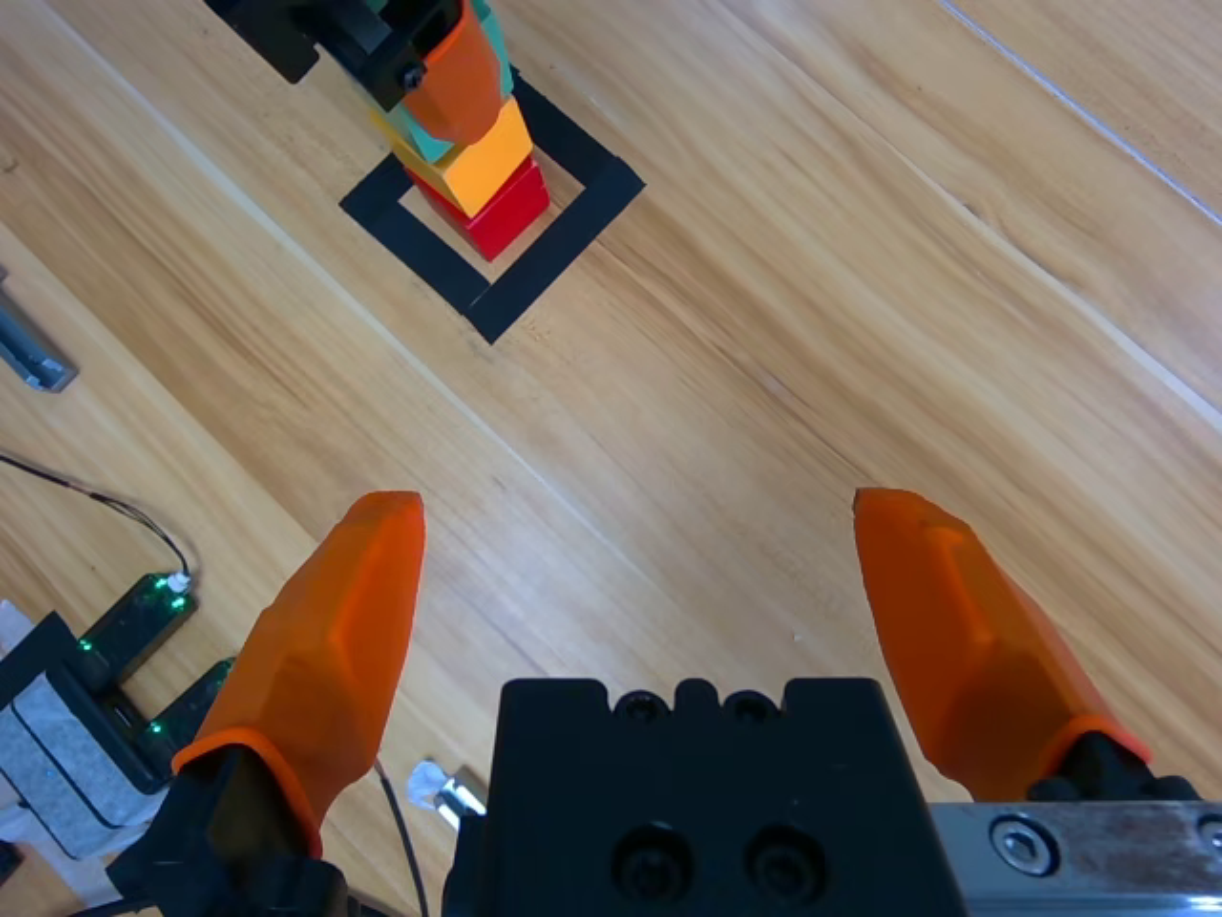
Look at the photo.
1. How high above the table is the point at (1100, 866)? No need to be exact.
25 cm
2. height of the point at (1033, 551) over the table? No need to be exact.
0 cm
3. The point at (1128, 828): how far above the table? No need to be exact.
25 cm
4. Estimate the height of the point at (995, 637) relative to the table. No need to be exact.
23 cm
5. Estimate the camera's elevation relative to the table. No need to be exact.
33 cm
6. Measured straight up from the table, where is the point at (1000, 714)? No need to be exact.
22 cm
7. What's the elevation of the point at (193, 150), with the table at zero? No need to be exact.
0 cm
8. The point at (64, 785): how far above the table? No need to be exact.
2 cm
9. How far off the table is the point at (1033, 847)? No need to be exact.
25 cm
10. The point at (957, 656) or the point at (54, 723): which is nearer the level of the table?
the point at (54, 723)
